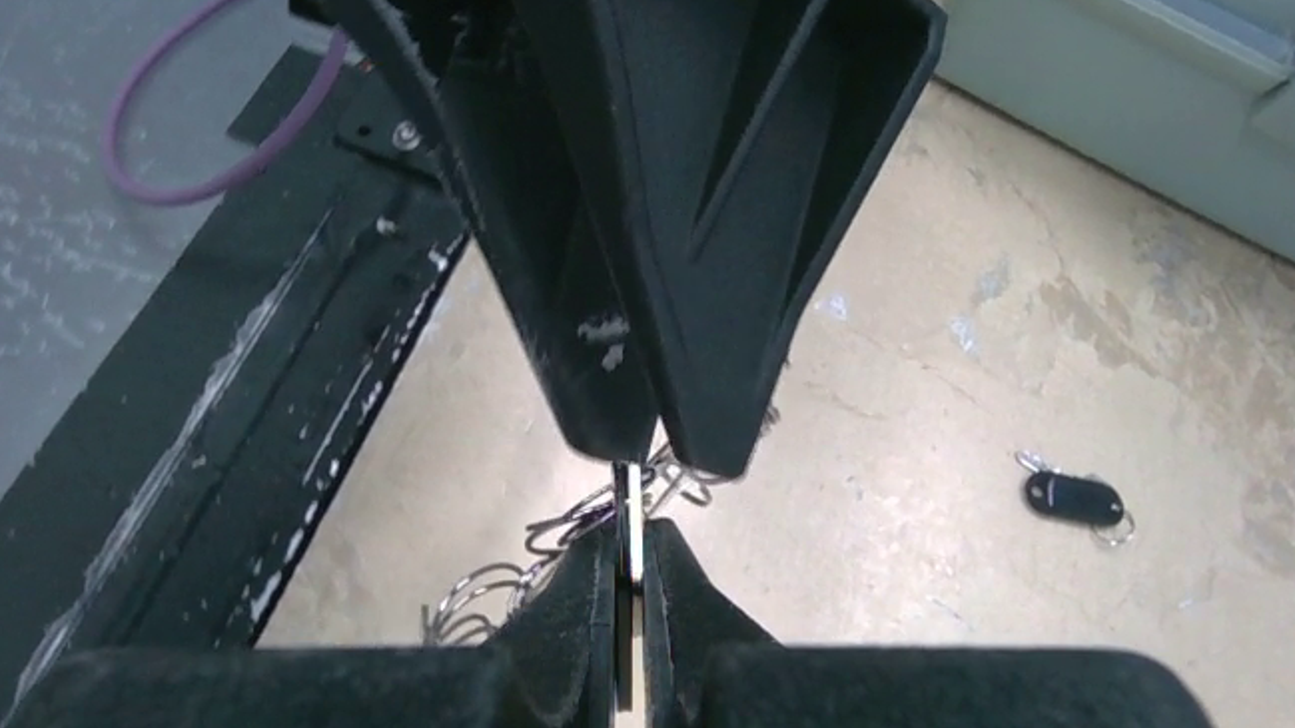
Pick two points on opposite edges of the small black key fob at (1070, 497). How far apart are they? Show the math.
Real size ≈ 5.0 cm
Edge pixels: (1024, 488), (1124, 509)
Apparent size = sqrt((1124 - 1024)^2 + (509 - 488)^2) = 102 px
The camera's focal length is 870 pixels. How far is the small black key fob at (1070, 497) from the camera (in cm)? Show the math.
Distance from the camera = focal length * real size / apparent size = 870 * 5.0 / 102 = 42.6 cm
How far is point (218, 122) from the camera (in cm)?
42.5
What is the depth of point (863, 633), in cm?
37.2
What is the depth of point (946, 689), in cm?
3.4
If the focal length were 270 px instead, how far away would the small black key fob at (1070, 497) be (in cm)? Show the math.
Distance from the camera = focal length * real size / apparent size = 270 * 5.0 / 102 = 13.2 cm
